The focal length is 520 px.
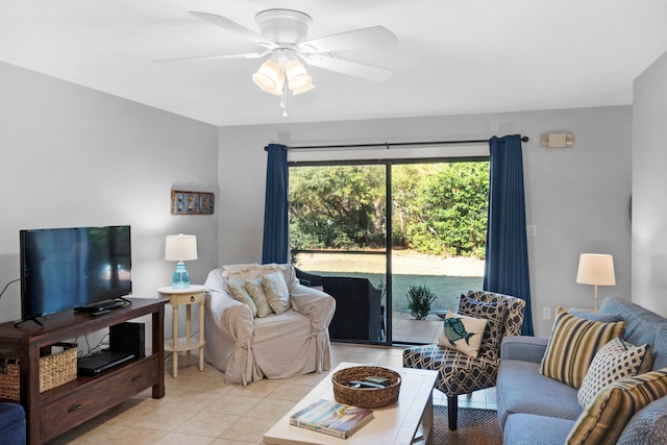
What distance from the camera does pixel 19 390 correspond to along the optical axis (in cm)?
282

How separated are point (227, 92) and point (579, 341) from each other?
10.4ft

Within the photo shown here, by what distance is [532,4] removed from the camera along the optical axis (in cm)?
247

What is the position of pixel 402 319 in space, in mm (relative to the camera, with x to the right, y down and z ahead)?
(735, 1027, 5555)

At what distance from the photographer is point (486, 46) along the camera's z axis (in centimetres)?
310

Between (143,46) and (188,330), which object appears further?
(188,330)

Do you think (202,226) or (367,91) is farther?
(202,226)

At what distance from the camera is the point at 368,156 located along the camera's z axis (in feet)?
18.1

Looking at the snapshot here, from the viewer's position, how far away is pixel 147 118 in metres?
4.81

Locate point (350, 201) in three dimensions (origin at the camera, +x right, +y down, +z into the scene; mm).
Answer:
(186, -226, 5676)

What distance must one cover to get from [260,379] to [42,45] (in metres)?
2.89

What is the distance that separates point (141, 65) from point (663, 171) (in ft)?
11.3

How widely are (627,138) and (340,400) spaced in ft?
12.6

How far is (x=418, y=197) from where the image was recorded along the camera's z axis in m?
5.45

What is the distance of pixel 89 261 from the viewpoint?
11.8 feet

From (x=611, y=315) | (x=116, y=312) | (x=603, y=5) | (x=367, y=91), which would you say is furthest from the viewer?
(x=367, y=91)

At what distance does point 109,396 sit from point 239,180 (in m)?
3.05

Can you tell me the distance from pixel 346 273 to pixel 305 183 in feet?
3.57

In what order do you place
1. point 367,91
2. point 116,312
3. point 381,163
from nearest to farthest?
point 116,312 → point 367,91 → point 381,163

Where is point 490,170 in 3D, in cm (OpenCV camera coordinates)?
(151, -50, 506)

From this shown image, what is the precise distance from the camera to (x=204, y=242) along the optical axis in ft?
19.0

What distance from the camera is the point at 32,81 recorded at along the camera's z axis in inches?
142

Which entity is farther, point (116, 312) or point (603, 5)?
point (116, 312)
